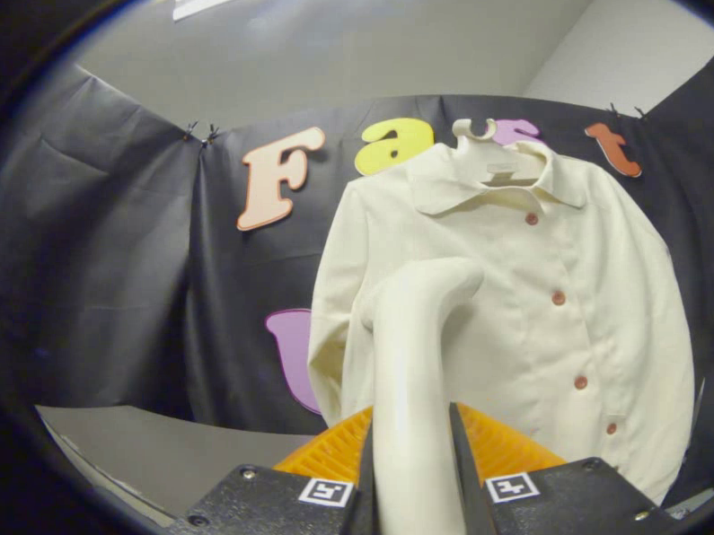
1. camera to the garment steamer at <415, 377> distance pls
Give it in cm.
11.3cm
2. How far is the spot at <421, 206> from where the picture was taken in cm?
29.3cm
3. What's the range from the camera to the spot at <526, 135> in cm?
69.5cm
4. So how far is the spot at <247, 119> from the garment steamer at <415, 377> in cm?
253.5cm
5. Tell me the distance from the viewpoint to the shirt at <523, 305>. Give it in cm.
23.3cm
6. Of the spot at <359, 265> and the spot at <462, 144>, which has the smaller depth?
The spot at <359, 265>
